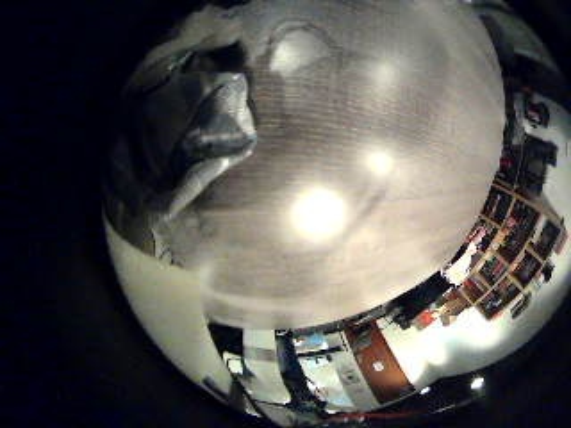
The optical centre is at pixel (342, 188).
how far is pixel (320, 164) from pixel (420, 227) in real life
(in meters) Straight line: 0.133 meters.
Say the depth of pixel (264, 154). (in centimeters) Estimated at 6.6 centimeters.
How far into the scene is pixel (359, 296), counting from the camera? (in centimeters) Close to 16.9 centimeters.
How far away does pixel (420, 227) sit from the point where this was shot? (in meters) Maybe 0.138 meters.
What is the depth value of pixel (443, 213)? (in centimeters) Estimated at 14.6 centimeters.
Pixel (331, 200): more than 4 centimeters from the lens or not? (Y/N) Y
